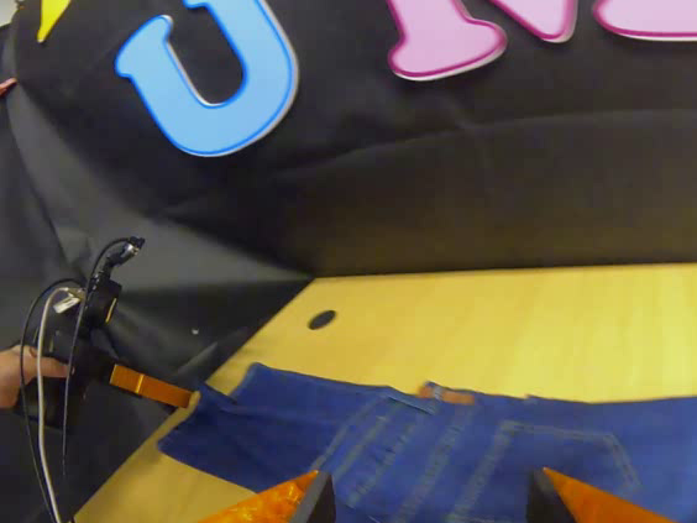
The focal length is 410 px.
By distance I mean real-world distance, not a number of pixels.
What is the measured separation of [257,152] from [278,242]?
0.625 feet

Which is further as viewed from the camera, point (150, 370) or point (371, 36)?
point (150, 370)

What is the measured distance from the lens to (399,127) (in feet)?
1.44

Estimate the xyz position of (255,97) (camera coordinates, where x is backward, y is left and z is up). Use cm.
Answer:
(-47.4, 13.0, 24.5)

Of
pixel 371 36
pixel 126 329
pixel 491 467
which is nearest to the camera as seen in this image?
pixel 491 467

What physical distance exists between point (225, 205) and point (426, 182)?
339mm

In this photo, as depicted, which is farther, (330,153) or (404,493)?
(330,153)

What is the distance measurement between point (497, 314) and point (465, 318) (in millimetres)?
43

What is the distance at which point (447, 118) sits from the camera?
405 millimetres

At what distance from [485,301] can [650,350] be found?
234 millimetres

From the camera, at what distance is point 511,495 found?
228 millimetres

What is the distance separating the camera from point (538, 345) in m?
0.39

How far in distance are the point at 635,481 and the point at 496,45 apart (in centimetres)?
44.8

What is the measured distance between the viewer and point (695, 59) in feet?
0.71

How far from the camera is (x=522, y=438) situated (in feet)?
0.90

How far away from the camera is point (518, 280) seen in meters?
0.51

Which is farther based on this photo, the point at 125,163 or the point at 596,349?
the point at 125,163

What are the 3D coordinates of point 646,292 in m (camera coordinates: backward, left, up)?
(-0.372, -0.349, -0.032)

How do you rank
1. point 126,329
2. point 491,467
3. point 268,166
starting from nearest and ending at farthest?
point 491,467 → point 268,166 → point 126,329

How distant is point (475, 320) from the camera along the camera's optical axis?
476mm

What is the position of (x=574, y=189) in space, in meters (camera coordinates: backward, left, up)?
(-0.391, -0.249, 0.100)

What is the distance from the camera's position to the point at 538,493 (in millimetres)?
107

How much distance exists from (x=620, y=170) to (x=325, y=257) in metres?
0.46
